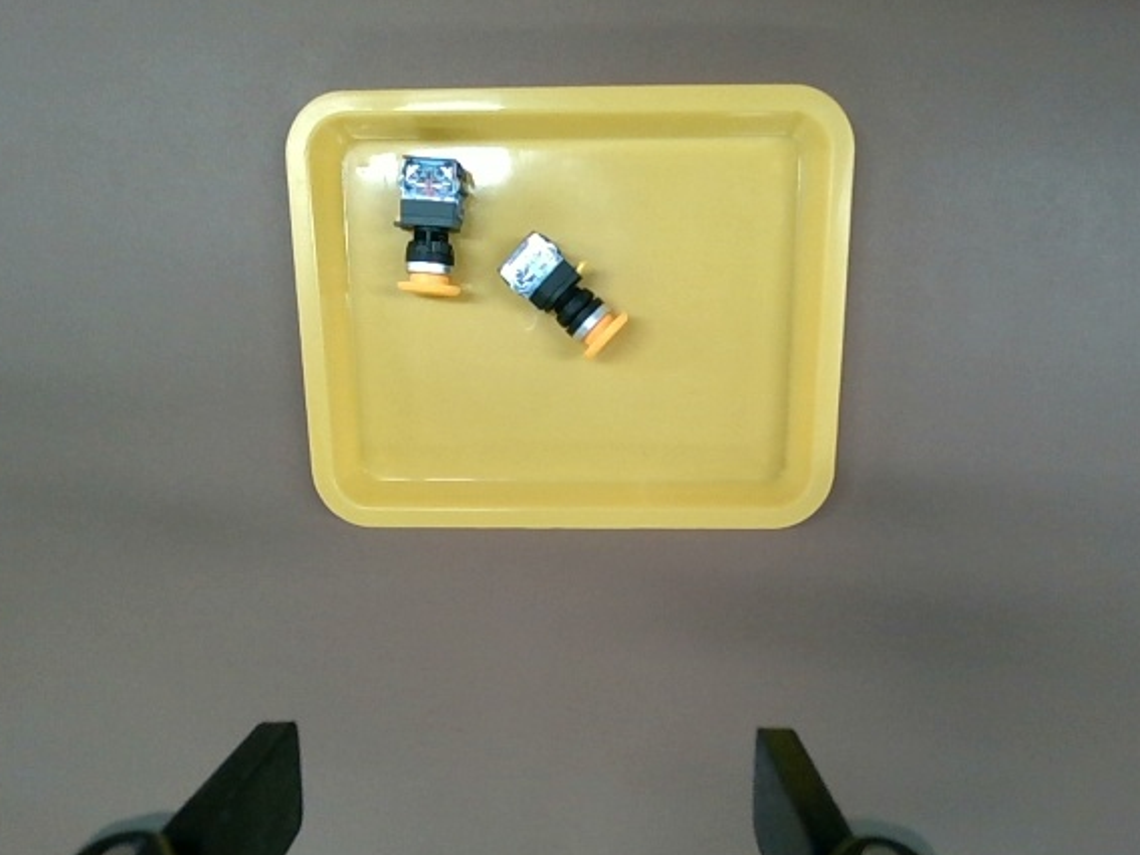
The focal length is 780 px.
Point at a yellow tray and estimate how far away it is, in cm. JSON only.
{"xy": [457, 413], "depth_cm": 51.8}
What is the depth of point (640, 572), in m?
0.54
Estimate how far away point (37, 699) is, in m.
0.58
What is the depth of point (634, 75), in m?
0.47
